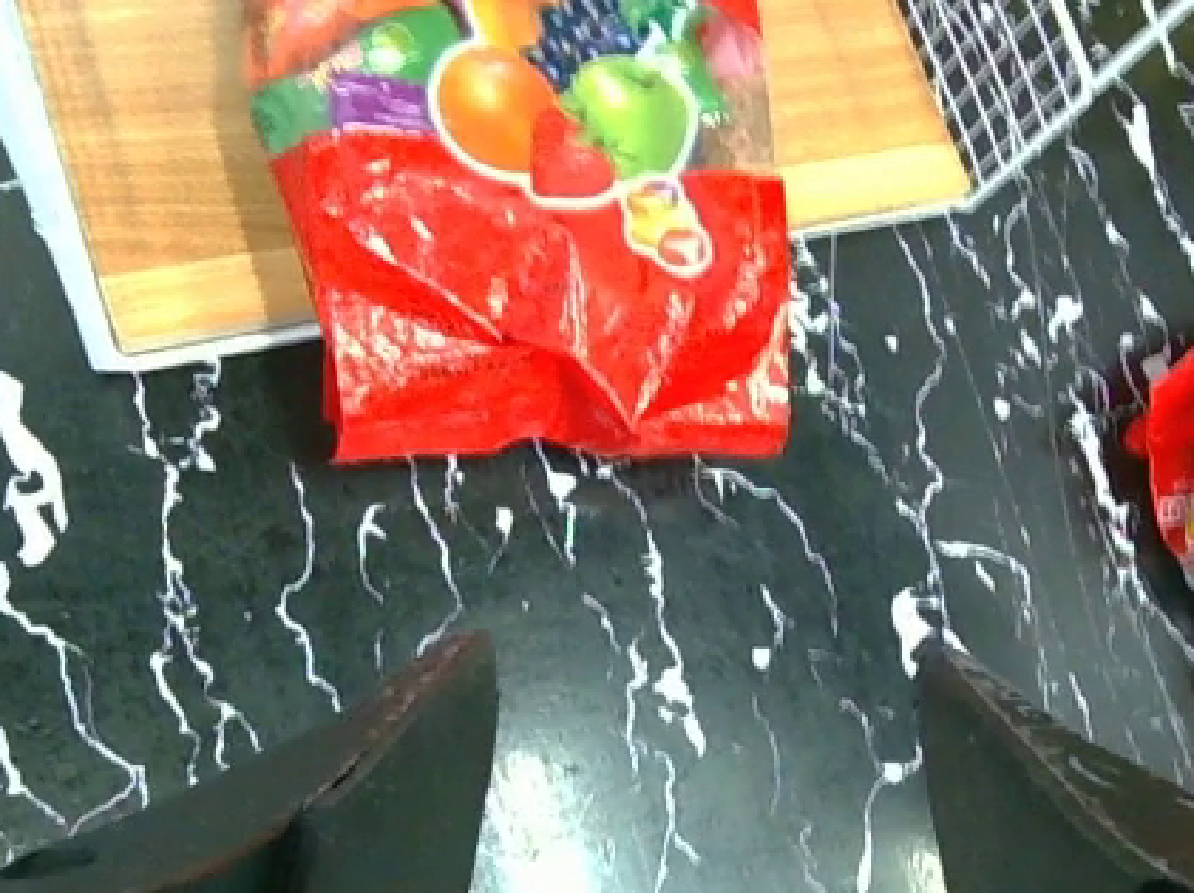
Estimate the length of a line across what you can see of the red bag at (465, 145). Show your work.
True size ≈ 13.4 cm
Edges: (269, 147), (771, 144)
Size in the image = √((771 - 269)² + (147 - 144)²) = 502 px
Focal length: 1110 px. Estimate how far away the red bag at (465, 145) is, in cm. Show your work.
Depth = focal length · true size / size in the image = 1110 · 13.4 / 502 = 29.6 cm
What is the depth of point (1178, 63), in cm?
48.7
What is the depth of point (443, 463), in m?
0.33
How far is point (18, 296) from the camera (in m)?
0.29
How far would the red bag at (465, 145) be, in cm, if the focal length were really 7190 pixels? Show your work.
Depth = focal length · true size / size in the image = 7190 · 13.4 / 502 = 191.9 cm
